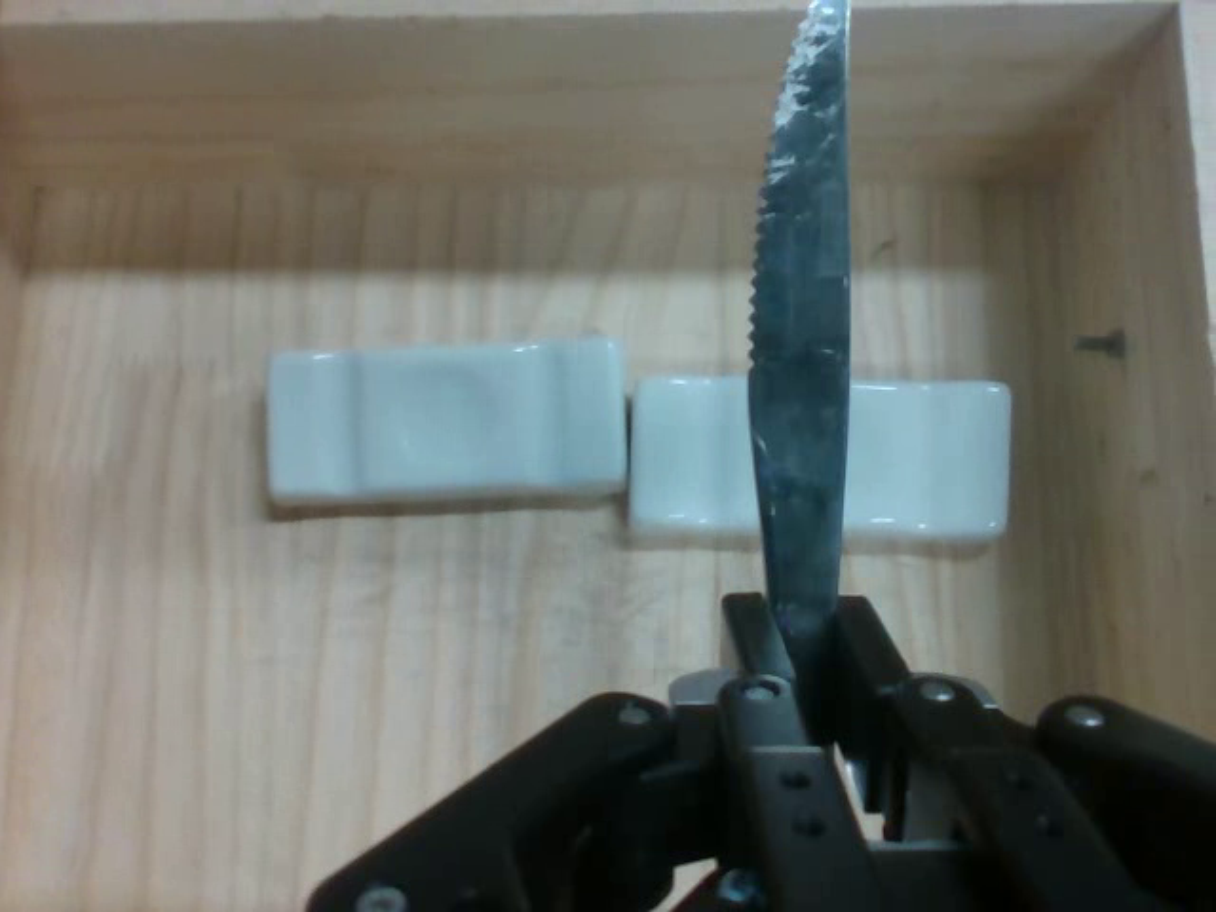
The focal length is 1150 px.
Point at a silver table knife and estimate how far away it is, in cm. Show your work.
Location: (800, 380)
Opposite edges: (753, 343), (850, 343)
Span in the image = 850 - 753 = 97 px
True span ≈ 1.4 cm
Distance from the camera = focal length · true span / span in the image = 1150 · 1.4 / 97 = 16.6 cm
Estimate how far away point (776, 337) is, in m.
0.170
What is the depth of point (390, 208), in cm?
37.0
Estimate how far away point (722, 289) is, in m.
0.359
